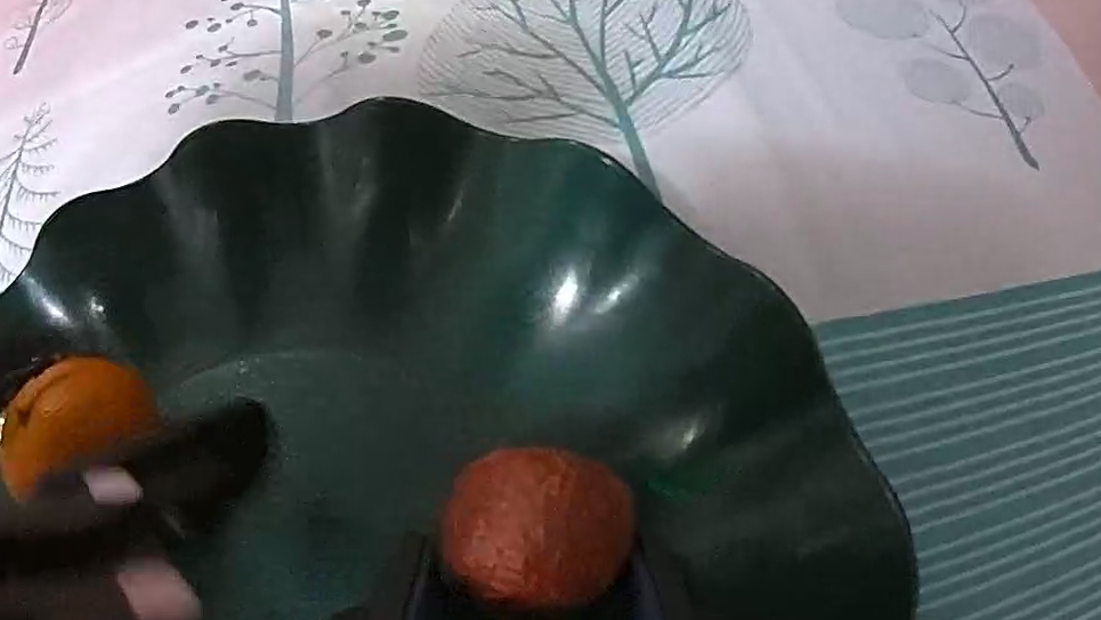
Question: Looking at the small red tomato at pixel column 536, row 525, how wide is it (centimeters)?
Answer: 3.1

